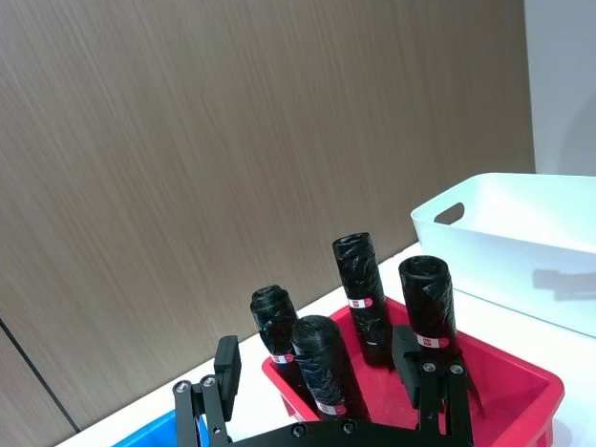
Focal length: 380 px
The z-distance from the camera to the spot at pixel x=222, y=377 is 16.1 cm.
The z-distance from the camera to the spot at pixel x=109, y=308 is 50.7 cm.
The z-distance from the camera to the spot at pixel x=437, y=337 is 34.0 cm.
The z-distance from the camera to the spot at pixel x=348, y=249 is 42.7 cm.
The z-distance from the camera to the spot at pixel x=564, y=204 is 54.9 cm.
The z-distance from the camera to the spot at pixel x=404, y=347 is 16.5 cm.
